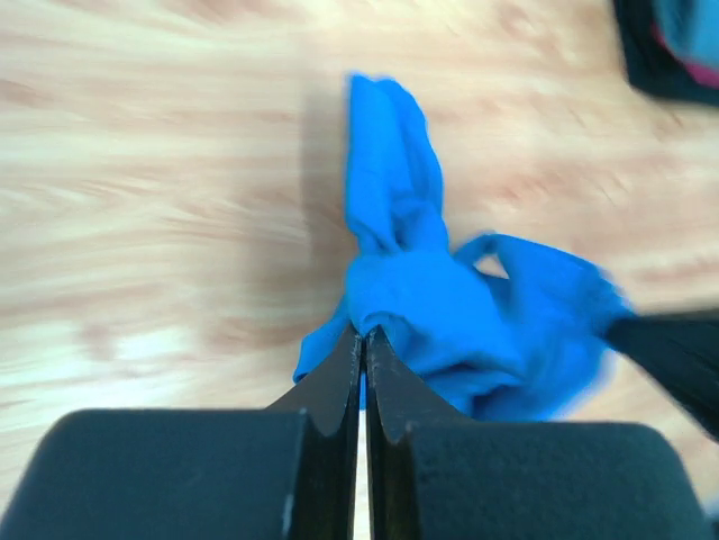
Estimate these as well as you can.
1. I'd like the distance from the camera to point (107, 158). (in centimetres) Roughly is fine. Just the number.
32
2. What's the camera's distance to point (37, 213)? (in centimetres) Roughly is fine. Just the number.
30
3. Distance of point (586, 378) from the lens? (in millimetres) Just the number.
246
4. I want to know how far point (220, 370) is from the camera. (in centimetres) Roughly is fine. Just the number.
33
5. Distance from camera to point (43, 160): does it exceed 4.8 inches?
Yes.
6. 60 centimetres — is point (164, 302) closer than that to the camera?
Yes.
